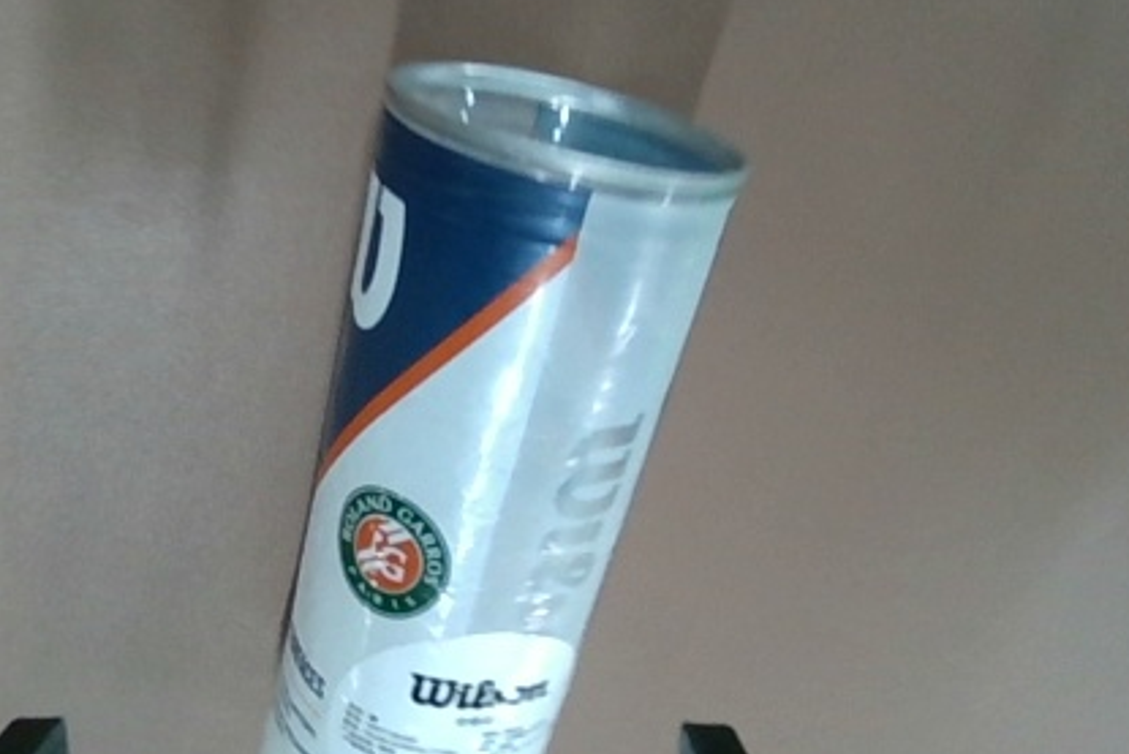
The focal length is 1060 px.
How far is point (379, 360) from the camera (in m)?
0.212
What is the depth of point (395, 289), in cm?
20.5
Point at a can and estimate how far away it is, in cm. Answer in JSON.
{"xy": [548, 208], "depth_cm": 18.6}
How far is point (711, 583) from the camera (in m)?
0.321
